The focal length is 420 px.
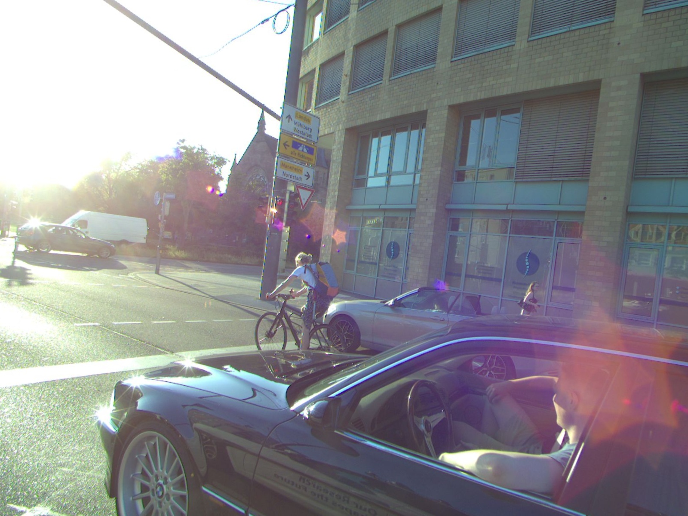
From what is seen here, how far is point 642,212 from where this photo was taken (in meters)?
10.4

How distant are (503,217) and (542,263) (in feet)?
6.03

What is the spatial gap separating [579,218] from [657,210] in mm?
1873

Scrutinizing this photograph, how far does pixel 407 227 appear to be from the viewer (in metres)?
19.8

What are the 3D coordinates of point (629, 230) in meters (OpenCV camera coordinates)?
(7.53, -0.69, 10.77)

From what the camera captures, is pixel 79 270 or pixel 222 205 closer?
pixel 79 270

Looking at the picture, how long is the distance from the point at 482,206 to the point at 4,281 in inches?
523

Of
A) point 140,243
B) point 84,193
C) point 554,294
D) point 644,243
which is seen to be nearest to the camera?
point 554,294

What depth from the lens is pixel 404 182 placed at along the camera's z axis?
19.8m

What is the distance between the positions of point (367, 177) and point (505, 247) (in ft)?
23.4

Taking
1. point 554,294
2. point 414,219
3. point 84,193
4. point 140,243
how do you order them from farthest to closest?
point 84,193, point 140,243, point 414,219, point 554,294

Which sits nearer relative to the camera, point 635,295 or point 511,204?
point 635,295

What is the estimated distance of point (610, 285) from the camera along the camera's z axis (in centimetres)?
1035

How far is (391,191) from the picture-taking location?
16.9 metres

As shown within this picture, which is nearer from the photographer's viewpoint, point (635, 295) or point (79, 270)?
point (635, 295)

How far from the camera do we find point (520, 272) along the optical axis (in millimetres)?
12648

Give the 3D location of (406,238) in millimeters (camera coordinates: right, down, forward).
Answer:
(2405, -703, 15991)

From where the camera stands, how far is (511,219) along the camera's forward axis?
42.6 feet

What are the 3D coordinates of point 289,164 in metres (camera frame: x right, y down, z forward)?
(-1.68, -2.82, 13.55)

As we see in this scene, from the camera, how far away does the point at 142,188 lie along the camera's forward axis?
6428 cm

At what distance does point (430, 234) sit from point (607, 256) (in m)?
5.44

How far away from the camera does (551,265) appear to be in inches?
474

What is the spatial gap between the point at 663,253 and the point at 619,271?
1054mm
